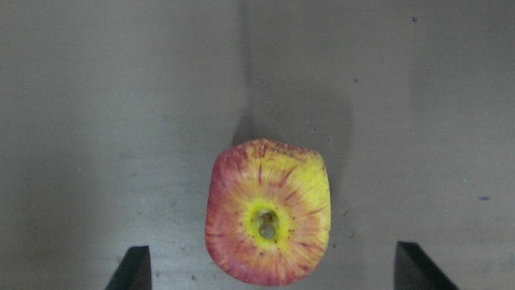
<question>For the tool to point directly at the apple, does it move up or down in the camera picture?
a: up b: down</question>
<answer>a</answer>
